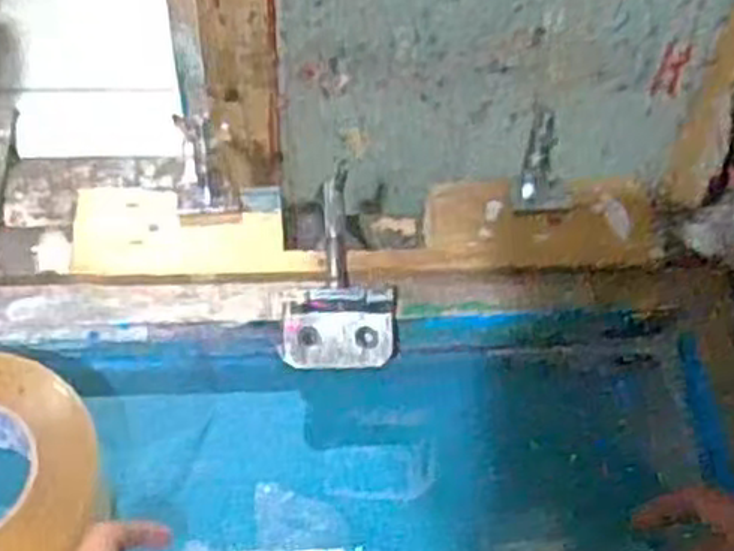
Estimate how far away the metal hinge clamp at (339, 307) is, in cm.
57.9
